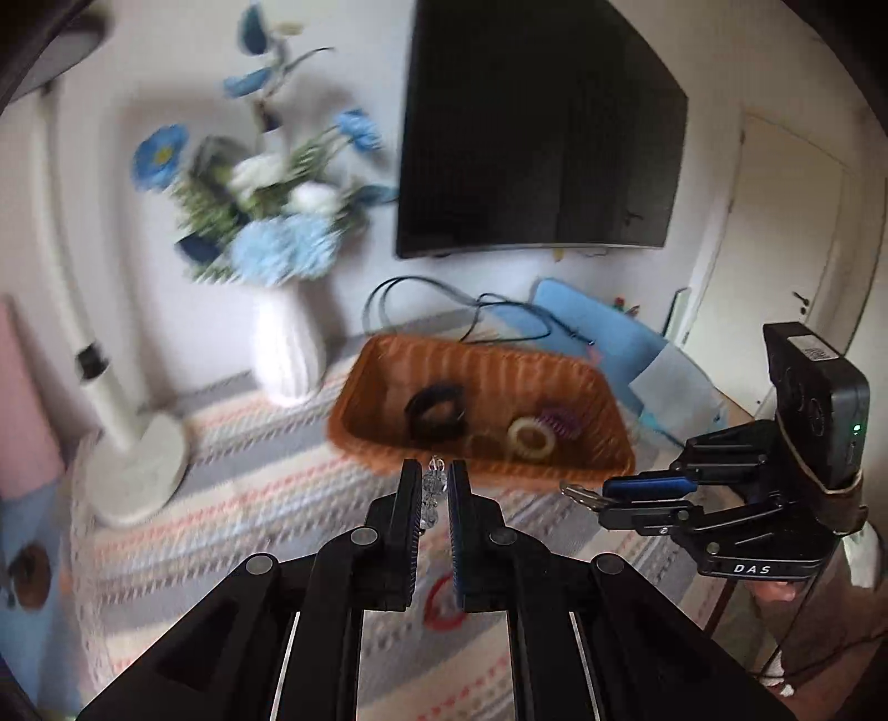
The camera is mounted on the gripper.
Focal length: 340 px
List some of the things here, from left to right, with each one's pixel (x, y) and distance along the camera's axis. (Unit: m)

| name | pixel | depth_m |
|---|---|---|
| blue artificial flower | [271, 252] | 0.259 |
| white vase | [289, 359] | 0.347 |
| blue artificial flower | [355, 124] | 0.265 |
| brown wicker basket | [501, 384] | 0.424 |
| purple hair tie | [564, 424] | 0.372 |
| blue chair | [624, 347] | 0.538 |

